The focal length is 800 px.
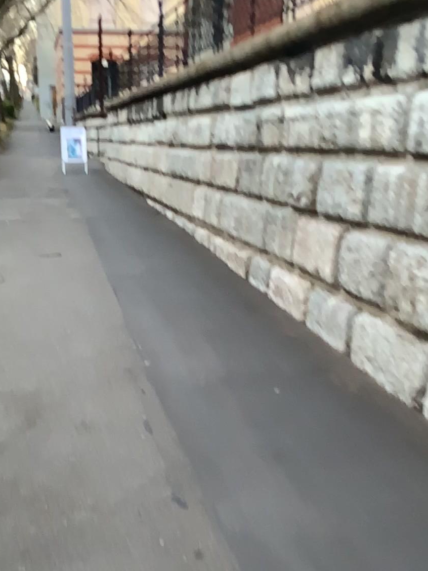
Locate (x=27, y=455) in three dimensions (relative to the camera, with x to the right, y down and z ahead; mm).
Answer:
(-907, 829, 3821)

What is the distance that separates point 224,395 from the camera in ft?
15.3

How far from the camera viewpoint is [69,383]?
4820 mm

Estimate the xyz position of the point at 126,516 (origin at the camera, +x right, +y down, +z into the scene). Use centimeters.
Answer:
(-36, 95, 322)

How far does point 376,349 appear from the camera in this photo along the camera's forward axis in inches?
196

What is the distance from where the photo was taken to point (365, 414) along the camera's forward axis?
4.40 meters

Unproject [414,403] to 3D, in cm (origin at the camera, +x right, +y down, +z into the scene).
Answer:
(112, 66, 451)

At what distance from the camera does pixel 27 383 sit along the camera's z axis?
4824mm

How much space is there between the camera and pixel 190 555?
2.93 m

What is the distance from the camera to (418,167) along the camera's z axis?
15.6 feet

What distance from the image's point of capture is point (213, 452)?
12.7 ft

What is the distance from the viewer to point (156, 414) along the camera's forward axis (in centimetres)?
436
